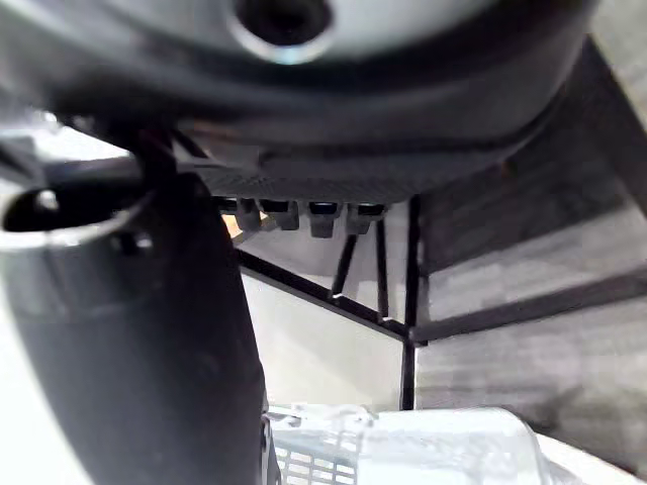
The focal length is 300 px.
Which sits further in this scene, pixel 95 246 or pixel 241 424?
pixel 241 424

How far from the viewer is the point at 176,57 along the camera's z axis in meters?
0.043

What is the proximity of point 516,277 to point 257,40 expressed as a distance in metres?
0.925

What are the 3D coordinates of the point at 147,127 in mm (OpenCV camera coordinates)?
(-31, -20, 52)

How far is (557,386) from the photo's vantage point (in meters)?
0.666

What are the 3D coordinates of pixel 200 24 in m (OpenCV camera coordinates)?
(-0.017, -0.030, 0.041)

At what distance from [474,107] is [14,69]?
7.2cm

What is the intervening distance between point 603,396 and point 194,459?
82.9 centimetres

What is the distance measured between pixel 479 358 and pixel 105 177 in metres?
0.921

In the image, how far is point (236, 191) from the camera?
2.94 inches

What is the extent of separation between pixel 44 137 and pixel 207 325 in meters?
0.043

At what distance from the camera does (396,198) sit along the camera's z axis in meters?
0.079

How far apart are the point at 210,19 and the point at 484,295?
3.082 feet

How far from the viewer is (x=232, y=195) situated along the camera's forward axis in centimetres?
7.9

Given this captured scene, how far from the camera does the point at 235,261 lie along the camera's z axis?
75 mm

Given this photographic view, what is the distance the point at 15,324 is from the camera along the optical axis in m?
0.051

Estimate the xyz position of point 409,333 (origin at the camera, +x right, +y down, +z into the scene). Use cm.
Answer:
(23.4, 25.4, 89.1)

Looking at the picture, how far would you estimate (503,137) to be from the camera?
5.9cm

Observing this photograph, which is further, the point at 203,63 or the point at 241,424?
the point at 241,424

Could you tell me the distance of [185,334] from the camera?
61 mm

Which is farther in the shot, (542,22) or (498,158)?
(498,158)
